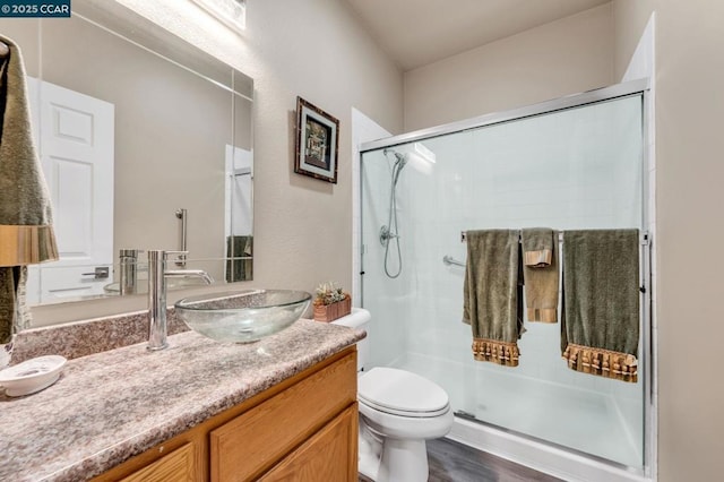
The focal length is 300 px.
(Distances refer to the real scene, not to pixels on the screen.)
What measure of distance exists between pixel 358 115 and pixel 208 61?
1.12m

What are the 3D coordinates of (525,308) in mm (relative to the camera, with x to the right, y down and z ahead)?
(833, 343, 1504)

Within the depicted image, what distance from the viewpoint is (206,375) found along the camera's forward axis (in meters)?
0.69

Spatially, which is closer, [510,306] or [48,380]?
[48,380]

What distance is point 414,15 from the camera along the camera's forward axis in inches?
80.4

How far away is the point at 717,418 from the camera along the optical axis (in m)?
0.81

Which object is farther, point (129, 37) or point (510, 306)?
point (510, 306)

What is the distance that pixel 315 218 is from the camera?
1701 mm

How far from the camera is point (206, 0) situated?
112cm

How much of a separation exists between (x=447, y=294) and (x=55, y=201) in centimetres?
209

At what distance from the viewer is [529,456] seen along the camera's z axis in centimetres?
151

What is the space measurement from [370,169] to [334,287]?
0.94 m

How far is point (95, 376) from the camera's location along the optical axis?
0.68 metres

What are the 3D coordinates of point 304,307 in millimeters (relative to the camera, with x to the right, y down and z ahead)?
(-183, 211, 943)

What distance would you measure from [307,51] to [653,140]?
172cm

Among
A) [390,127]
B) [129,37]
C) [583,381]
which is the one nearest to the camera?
[129,37]

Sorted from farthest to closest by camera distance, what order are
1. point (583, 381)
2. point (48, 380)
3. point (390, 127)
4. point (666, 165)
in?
point (390, 127) → point (583, 381) → point (666, 165) → point (48, 380)

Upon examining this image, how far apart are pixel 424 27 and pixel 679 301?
2205 millimetres

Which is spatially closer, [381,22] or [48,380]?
[48,380]

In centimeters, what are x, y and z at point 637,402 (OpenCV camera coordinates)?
(136, 80, 146)

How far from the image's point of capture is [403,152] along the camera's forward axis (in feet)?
7.04

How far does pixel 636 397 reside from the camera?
1.48 m

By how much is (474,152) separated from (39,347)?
2106 mm
